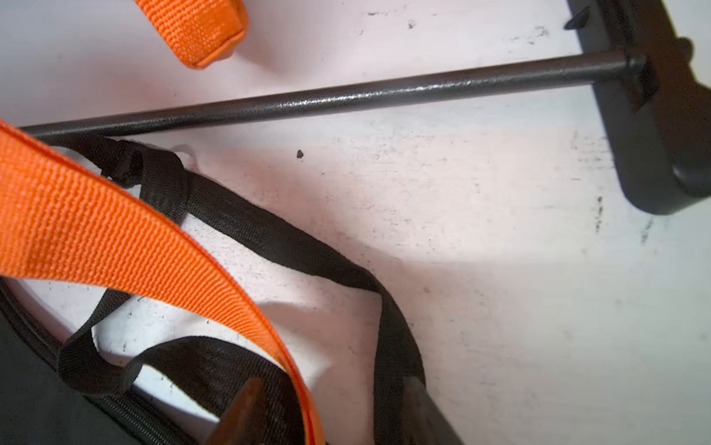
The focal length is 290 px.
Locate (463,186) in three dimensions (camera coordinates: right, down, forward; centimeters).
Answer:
(5.7, -1.8, 16.1)

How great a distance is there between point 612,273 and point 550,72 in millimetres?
95

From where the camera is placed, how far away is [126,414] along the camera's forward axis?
0.460 ft

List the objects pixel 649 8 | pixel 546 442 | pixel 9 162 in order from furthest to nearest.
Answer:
pixel 649 8
pixel 546 442
pixel 9 162

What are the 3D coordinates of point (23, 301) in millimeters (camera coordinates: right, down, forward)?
(-215, 48, 171)

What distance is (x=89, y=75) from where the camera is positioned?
0.219m

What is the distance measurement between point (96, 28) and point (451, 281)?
33.4 cm

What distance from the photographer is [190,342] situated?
0.477 feet

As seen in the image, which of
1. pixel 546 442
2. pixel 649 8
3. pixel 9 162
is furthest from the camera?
pixel 649 8

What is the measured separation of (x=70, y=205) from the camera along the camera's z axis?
7.6 cm

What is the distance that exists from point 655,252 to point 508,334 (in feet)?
0.245

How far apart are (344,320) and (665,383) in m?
0.135

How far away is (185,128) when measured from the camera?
174 millimetres

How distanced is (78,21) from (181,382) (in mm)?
301

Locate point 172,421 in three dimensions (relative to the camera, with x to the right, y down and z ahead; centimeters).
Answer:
(-9.5, 9.6, 14.3)

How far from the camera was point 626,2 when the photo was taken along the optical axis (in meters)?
0.157

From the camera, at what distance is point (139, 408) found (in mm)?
142

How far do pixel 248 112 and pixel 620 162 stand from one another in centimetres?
19.4

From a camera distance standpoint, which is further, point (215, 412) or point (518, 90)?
point (518, 90)

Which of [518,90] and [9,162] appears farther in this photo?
[518,90]

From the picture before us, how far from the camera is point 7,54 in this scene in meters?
0.239

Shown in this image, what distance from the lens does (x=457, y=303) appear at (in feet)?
0.481

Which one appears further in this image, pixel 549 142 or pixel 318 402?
pixel 549 142
